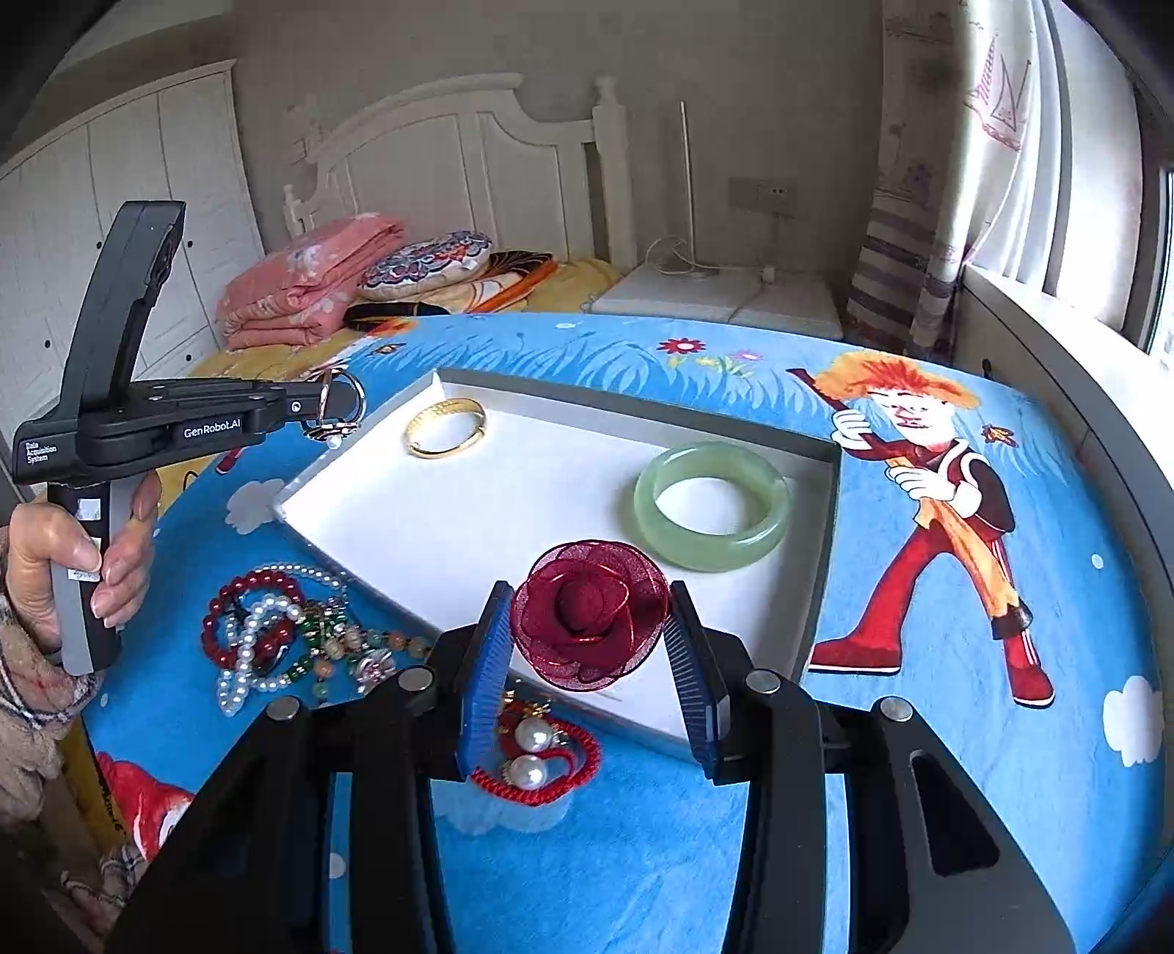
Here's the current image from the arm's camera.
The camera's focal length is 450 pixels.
Between the tray and the red rose brooch, what's closest to the camera? -> the red rose brooch
